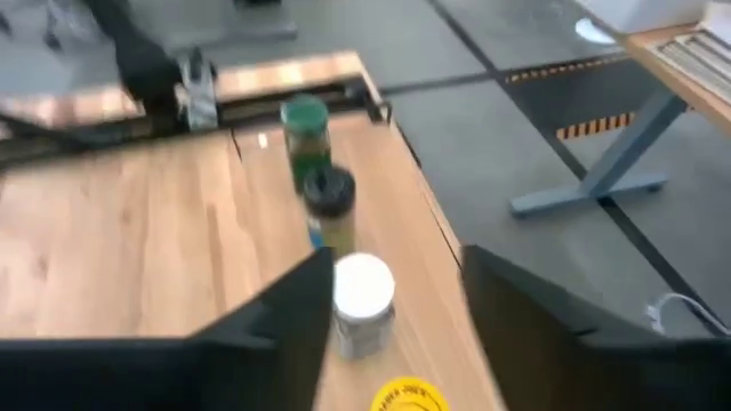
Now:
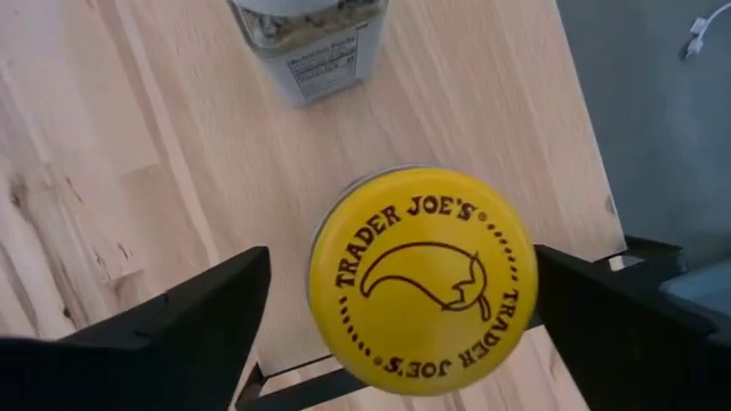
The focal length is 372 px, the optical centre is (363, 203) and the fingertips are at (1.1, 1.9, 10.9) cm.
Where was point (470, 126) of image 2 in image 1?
[440, 372]
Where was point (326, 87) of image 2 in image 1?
[364, 351]
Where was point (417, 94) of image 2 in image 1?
[410, 355]
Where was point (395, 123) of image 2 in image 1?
[398, 371]
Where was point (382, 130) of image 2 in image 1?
[390, 376]
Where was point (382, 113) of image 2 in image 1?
[390, 366]
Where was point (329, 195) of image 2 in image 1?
out of view
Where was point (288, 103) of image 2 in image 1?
[344, 360]
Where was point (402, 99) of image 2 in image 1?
[402, 358]
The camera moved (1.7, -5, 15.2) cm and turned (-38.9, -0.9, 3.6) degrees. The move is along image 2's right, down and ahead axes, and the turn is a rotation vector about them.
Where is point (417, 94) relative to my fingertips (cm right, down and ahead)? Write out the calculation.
Match in image 1: (410, 355)
Lens distortion: small
With the camera's turn undone = (410, 355) rotated by (38.9, 0.9, -3.6) degrees = (416, 88)
Disparity in y = 88 − 94 = -6 px, too small to triangulate
Estimated depth ≈ 17.8 cm
Right of the camera = (x − centre x) × depth ÷ focal length = (417 − 363) × 17.8 ÷ 372 = 2.6 cm
Down from the camera = (y − centre y) × depth ÷ focal length = (94 − 203) × 17.8 ÷ 372 = -5.2 cm
Offset = (right, down, depth) − fingertips = (2.6, -5.2, 17.8) − (1.1, 1.9, 10.9) = (1.5, -7.1, 6.9) cm
Between the fingers? no
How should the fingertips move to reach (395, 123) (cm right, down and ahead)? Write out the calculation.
Match in image 1: (398, 371)
Lens distortion: small, but the shift is too small to rely on once the turn is undone
Estimated depth ≈ 17.8 cm
Right of the camera = (x − centre x) × depth ÷ focal length = (395 − 363) × 17.8 ÷ 372 = 1.5 cm
Down from the camera = (y − centre y) × depth ÷ focal length = (123 − 203) × 17.8 ÷ 372 = -3.8 cm
Offset = (right, down, depth) − fingertips = (1.5, -3.8, 17.8) − (1.1, 1.9, 10.9) = (0.4, -5.7, 6.9) cm
Between the fingers? no
